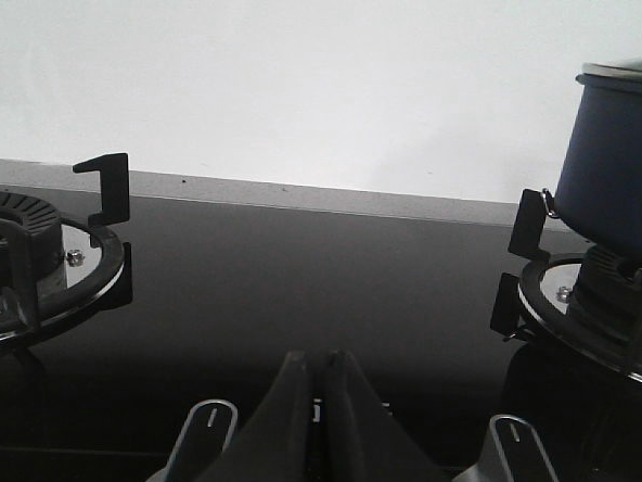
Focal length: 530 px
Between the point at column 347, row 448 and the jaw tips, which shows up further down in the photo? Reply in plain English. In the photo, the point at column 347, row 448 appears further down.
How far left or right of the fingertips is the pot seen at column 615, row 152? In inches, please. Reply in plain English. I need to move sideways to line up with the pot seen at column 615, row 152, and the move is 6.0 inches to the right.
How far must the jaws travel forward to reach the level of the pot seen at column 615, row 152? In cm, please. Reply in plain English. Counting only the direction the gripper points, the pot seen at column 615, row 152 is ahead of the jaw tips by 17.4 centimetres.
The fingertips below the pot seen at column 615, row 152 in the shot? Yes.
